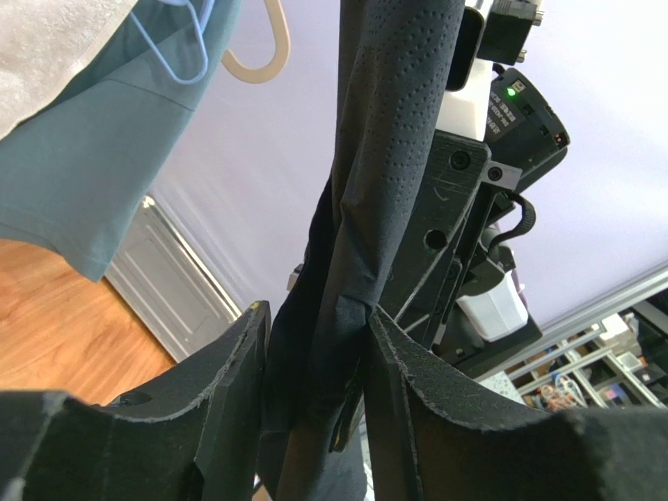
So how far is the spot at pixel 19,96 from the napkin located at 389,157?
=> 38.4 cm.
I need to know: is the spot at pixel 163,411 nearer the camera than the spot at pixel 617,382 is? Write 1 for yes and 0 for no.
=> 1
Which one's nearer, the napkin located at 389,157 or the spot at pixel 19,96?
=> The napkin located at 389,157.
Can you tell how far the spot at pixel 579,358 is from the camera?
=> 481.9 cm.
Estimate the distance that separates the spot at pixel 374,98 and the spot at pixel 624,146.
=> 81.9 cm.
